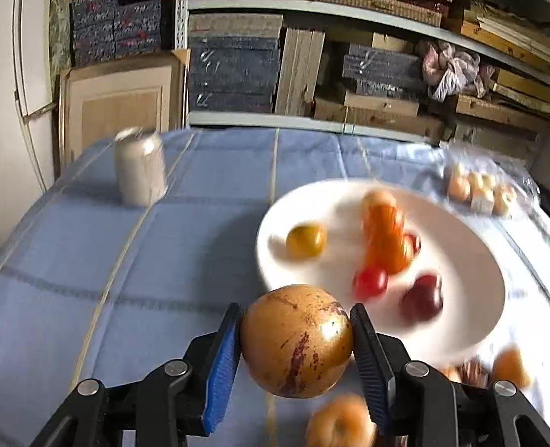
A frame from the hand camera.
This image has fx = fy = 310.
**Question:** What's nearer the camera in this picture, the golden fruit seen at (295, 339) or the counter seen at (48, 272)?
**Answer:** the golden fruit

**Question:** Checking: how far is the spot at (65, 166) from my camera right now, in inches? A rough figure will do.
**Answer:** 48 in

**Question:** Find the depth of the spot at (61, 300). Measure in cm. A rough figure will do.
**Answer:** 24 cm

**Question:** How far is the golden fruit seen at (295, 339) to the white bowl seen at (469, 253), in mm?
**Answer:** 294 mm

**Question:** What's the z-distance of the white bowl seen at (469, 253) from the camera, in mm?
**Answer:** 296 mm

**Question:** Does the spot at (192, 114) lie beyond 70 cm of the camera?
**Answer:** yes

